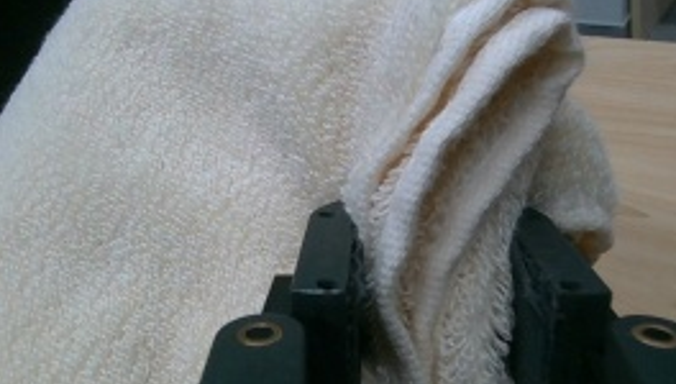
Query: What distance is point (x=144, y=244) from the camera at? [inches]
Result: About 4.7 in.
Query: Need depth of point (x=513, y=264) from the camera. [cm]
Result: 8.5 cm or so.
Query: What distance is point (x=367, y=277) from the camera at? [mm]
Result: Looks like 86 mm.
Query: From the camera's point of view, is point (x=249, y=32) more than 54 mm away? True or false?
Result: true
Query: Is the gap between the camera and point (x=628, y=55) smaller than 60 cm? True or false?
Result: true
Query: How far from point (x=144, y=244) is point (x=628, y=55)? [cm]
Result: It comes to 43.5 cm.
